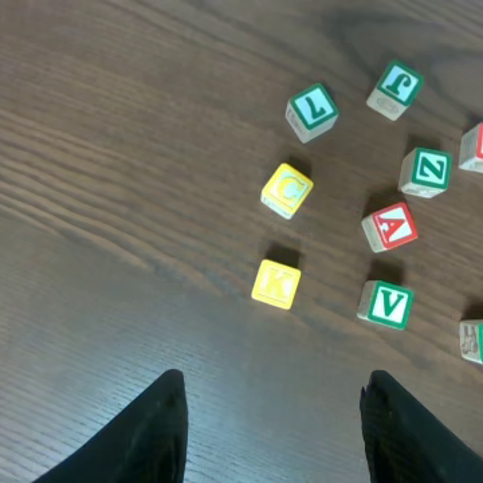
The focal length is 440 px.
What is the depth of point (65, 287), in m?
0.341
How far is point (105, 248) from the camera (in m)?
0.346
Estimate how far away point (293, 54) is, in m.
0.374
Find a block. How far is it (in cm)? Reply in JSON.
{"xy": [400, 82], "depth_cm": 34.5}
